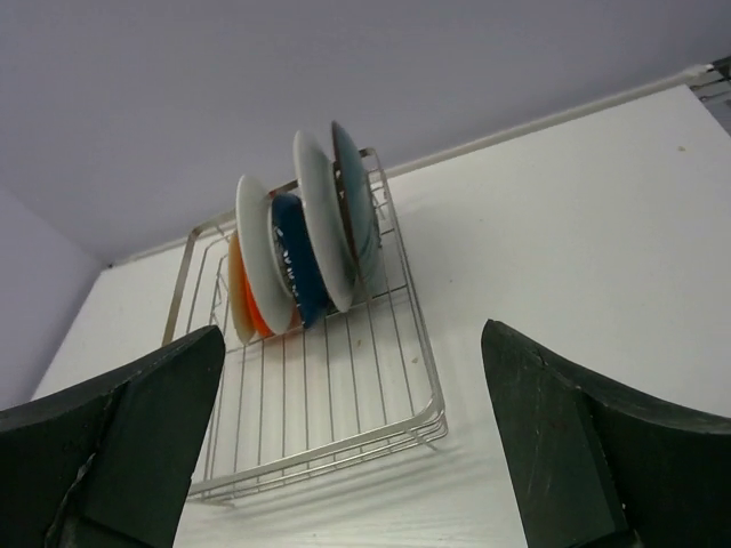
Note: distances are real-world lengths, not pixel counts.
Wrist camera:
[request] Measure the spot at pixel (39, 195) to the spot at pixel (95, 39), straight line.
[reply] 38.1 cm
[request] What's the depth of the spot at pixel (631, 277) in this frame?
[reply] 46.0 cm
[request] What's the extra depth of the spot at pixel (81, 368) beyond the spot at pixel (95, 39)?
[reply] 11.2 cm
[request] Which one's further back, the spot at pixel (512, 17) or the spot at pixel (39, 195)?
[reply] the spot at pixel (39, 195)
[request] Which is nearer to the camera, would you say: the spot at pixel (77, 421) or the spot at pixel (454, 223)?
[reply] the spot at pixel (77, 421)
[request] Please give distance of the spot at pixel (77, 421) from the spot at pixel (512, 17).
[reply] 66.5 cm
